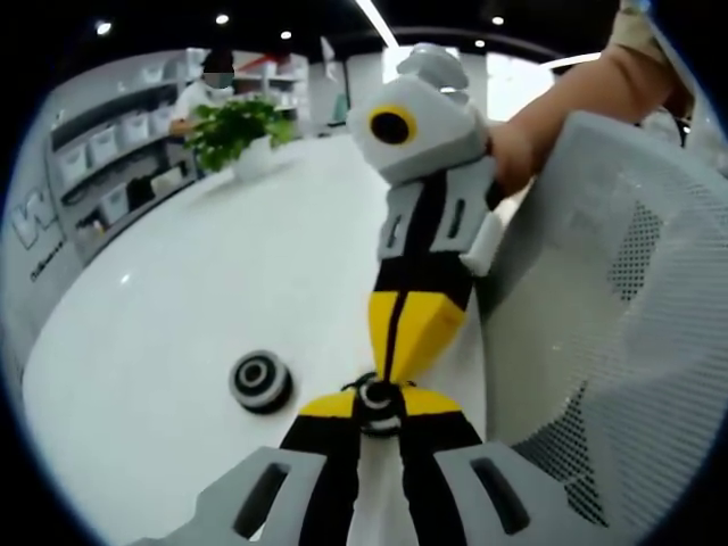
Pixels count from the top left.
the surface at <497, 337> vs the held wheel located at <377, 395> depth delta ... 72 millimeters
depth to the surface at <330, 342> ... 176 millimeters
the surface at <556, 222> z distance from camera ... 152 millimeters
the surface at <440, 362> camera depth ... 156 millimeters
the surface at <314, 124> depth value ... 3846 millimeters
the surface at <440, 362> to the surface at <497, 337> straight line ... 78 millimeters
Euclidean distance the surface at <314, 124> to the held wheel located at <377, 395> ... 4935 millimeters
